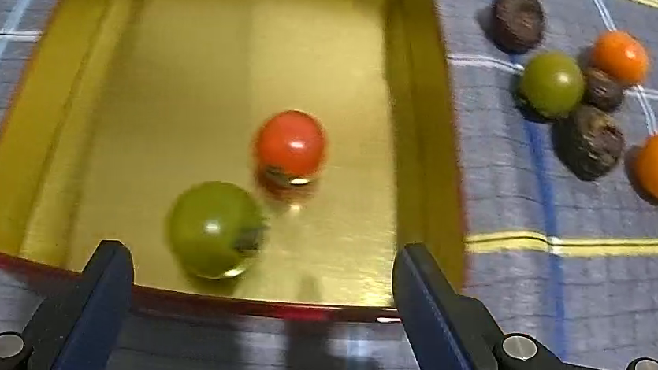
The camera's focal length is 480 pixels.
[request] Which is horizontally closer to the image's right edge, the dark wrinkled fruit located at column 518, row 20 or the green tomato located at column 217, row 227?
[reply] The dark wrinkled fruit.
[request] In a top-to-bottom list of what's in the photo, would the small red tomato located at column 291, row 138 be placed ahead of the dark wrinkled fruit located at column 518, row 20?
[reply] No.
[request] Suppose both were swapped for identical balls at the same spots. Which ball would appear tinier, the dark wrinkled fruit located at column 518, row 20 or the green tomato located at column 217, row 227?
[reply] The dark wrinkled fruit.
[request] If the dark wrinkled fruit located at column 518, row 20 is the target, which direction of camera turn would worsen the aim, right or left?
[reply] Left.
[request] Would swinging the camera right bring the green tomato located at column 217, row 227 closer to the middle of the image?
[reply] No.
